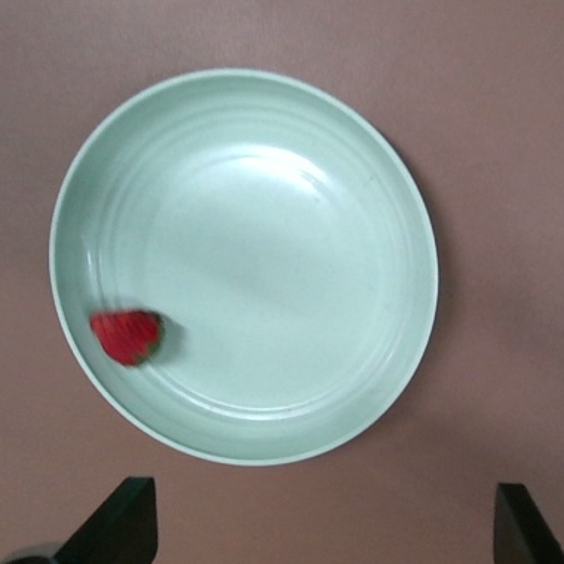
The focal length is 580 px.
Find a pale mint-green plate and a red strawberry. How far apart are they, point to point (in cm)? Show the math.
Pale mint-green plate: at (233, 205), depth ≈ 30.1 cm
Red strawberry: at (128, 334), depth ≈ 30.0 cm
Difference in the image plane ≈ 8.7 cm
Depth difference = 30.1 - 30.0 = 0.1 cm
Total distance = √(difference in the image plane² + depth difference²) = √(8.7² + 0.1²) = 8.7 cm
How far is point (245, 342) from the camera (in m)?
0.314
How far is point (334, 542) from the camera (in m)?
0.338
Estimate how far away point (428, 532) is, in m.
0.330
